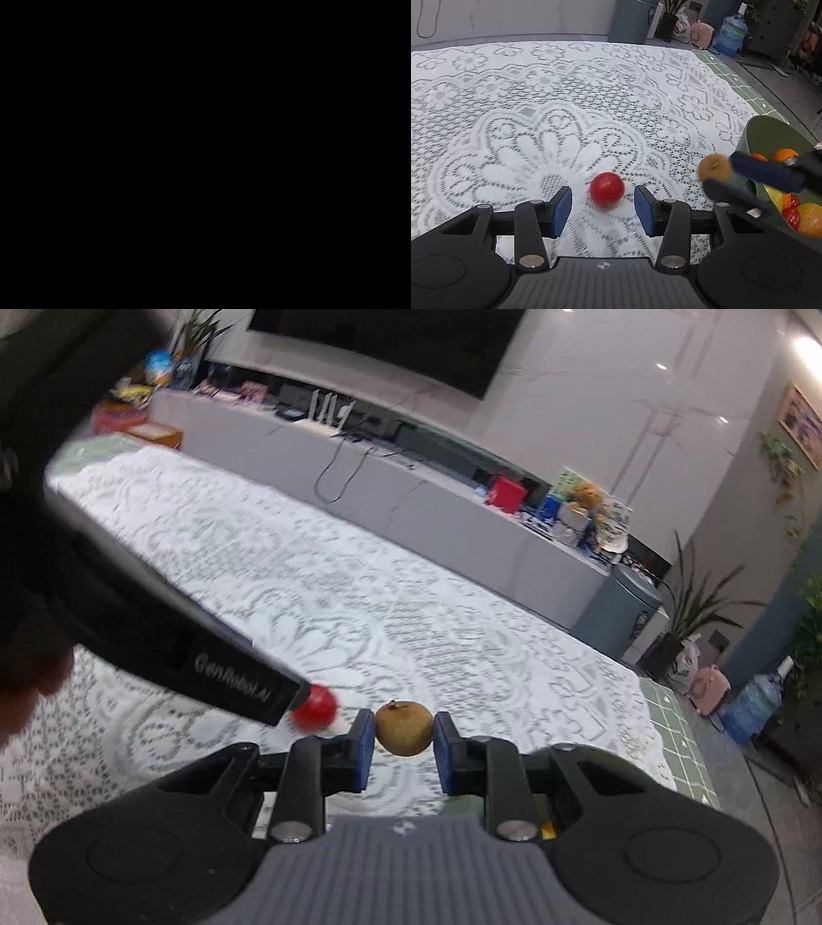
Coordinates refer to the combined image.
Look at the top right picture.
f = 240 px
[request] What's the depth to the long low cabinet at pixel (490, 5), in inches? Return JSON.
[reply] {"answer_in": 44.3}
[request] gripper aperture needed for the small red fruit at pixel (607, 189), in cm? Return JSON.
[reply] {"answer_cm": 3.3}
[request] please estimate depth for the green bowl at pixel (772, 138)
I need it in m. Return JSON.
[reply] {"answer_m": 0.269}
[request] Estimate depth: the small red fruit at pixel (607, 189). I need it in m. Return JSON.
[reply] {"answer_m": 0.203}
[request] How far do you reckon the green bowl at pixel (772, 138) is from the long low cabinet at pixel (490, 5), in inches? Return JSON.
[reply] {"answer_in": 56.4}
